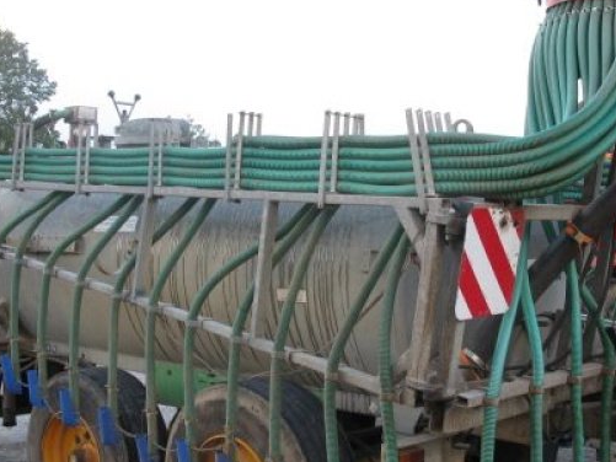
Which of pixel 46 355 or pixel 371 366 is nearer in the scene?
pixel 371 366

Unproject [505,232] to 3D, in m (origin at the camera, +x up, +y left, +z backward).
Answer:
(-0.01, -0.73, -3.72)

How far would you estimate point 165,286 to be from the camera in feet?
17.1

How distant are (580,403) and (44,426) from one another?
322cm

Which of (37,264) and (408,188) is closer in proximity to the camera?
(408,188)

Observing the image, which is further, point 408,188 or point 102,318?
point 102,318

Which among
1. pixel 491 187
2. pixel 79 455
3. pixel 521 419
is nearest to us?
pixel 491 187

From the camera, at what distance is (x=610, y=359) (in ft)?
14.6

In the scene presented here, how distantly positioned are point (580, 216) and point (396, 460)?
1.24m

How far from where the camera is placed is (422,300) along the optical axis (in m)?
3.66

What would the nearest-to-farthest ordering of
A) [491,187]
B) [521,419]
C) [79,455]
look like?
[491,187]
[521,419]
[79,455]

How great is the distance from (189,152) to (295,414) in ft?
4.49

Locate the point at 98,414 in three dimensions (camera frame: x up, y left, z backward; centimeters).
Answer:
(-96, 108, -529)

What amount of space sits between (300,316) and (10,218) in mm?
2491

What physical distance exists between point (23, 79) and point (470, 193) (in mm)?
27276

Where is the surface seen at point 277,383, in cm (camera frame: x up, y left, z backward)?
(-64, 13, -425)

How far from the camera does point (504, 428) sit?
4342mm

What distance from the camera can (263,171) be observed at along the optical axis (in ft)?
14.6

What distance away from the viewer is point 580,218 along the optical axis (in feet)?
13.4

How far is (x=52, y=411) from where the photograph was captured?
5.75m

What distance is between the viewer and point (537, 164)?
3580mm

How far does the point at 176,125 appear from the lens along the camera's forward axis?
21.9 ft

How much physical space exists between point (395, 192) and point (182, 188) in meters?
1.39
